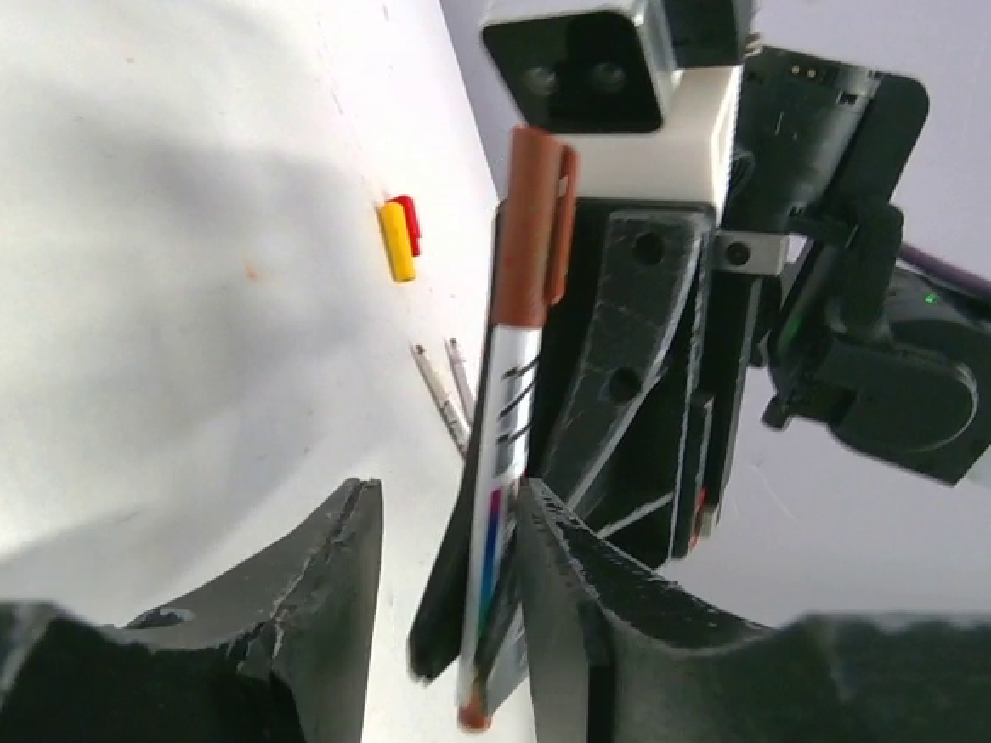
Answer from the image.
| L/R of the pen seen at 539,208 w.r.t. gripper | right |
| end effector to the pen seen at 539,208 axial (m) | 0.037 |
